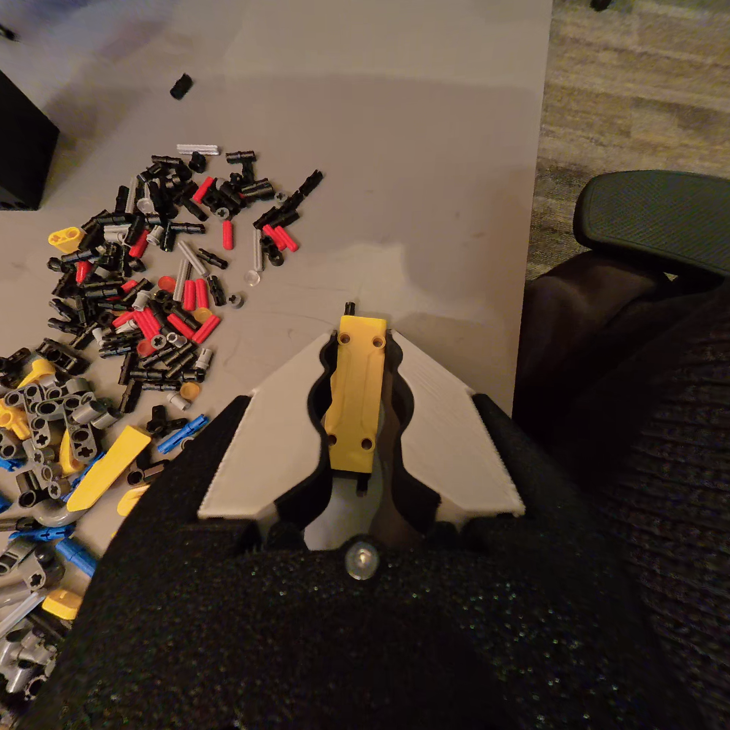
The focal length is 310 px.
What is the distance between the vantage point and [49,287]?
16.0 centimetres

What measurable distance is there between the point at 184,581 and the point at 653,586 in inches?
6.24

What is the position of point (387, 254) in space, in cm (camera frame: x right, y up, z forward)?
(1.2, 6.0, 16.7)

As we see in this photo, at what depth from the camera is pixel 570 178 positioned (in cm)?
104.1

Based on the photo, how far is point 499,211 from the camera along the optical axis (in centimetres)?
17.4

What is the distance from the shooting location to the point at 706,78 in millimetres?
1142

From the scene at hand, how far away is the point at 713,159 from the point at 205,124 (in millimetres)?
1671

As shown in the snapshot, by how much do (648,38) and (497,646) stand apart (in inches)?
80.13

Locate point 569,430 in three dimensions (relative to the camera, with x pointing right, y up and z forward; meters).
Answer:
(0.116, -0.037, 0.174)

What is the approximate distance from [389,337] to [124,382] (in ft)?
0.41

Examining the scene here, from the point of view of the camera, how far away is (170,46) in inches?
7.80

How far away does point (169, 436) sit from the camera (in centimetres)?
14.3

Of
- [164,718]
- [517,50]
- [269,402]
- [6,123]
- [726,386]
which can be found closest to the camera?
[164,718]

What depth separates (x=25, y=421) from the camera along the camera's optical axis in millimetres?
140

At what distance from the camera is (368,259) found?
16.6cm

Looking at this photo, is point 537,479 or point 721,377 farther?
point 721,377

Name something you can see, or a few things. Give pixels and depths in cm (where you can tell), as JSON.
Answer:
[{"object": "black mesh chair", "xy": [651, 221]}, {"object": "black box", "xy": [23, 150], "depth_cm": 16.3}, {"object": "grey table", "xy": [395, 158], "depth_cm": 18.1}, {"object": "lone black pin", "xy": [181, 86], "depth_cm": 18.6}]

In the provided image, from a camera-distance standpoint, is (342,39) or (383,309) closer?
(383,309)
